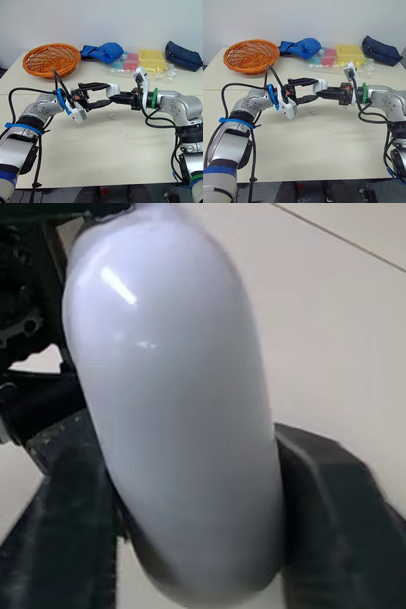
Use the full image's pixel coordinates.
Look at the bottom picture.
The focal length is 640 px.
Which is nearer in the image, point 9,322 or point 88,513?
point 88,513

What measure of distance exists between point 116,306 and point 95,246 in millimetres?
12

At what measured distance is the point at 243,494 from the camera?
2.95 inches

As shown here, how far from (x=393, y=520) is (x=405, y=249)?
1.062 feet

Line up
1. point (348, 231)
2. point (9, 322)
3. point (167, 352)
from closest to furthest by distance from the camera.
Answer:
1. point (167, 352)
2. point (9, 322)
3. point (348, 231)

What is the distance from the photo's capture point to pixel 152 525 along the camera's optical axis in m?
0.076

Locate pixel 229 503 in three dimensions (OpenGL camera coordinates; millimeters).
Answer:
(3, -11, -74)

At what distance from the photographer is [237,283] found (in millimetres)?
73

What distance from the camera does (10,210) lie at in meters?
0.094

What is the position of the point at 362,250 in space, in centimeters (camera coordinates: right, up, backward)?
(9.3, 9.1, -38.0)

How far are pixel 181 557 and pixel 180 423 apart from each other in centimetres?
1.7

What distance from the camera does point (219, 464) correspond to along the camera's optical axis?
2.84 inches

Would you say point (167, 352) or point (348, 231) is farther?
point (348, 231)

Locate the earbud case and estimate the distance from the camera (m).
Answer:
(170, 399), 0.069 m

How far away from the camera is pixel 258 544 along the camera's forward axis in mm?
78

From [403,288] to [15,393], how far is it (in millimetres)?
243

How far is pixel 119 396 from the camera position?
0.070 m

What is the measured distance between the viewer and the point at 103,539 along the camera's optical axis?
2.59 inches
